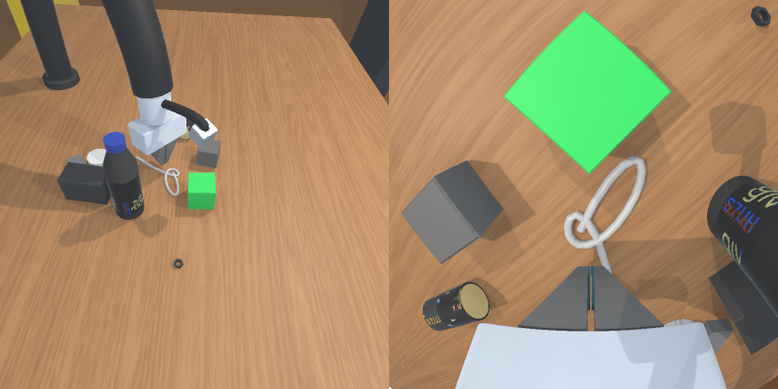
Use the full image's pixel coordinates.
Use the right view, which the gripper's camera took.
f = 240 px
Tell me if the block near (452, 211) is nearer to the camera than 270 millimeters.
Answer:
yes
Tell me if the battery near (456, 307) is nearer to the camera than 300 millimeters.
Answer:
yes
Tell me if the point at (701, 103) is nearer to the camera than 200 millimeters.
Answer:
yes
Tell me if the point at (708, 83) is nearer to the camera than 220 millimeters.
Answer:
yes
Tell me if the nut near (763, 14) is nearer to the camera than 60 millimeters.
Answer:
no
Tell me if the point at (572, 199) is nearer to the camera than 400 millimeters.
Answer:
yes
